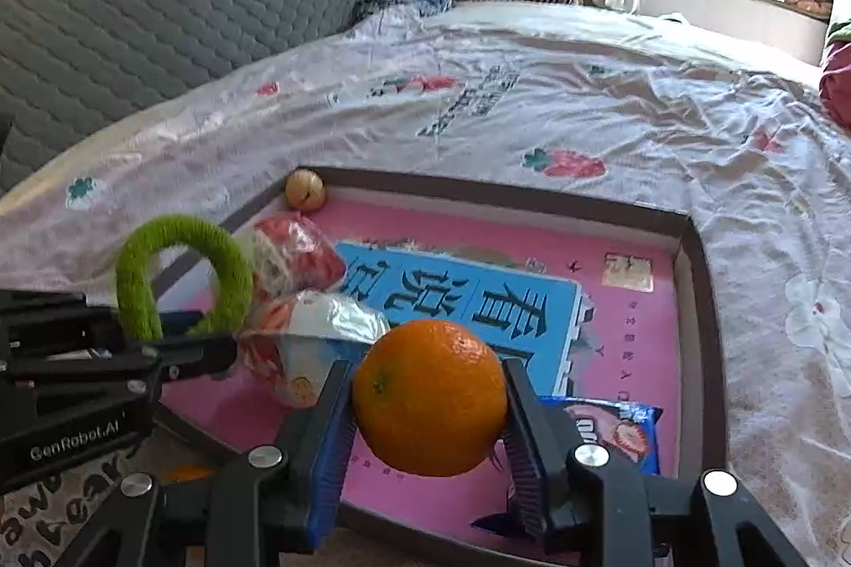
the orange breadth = 4 centimetres
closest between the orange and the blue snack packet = the orange
